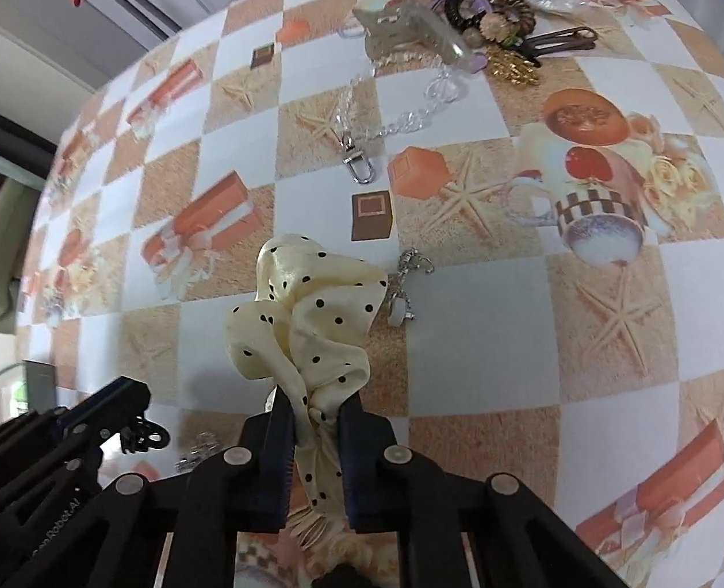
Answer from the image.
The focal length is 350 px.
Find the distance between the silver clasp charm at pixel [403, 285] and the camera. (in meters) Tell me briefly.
In camera coordinates, the silver clasp charm at pixel [403, 285] has a depth of 0.158 meters.
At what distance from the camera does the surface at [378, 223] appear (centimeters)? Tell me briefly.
The depth of the surface at [378, 223] is 16.8 centimeters.
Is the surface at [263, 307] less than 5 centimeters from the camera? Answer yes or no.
no
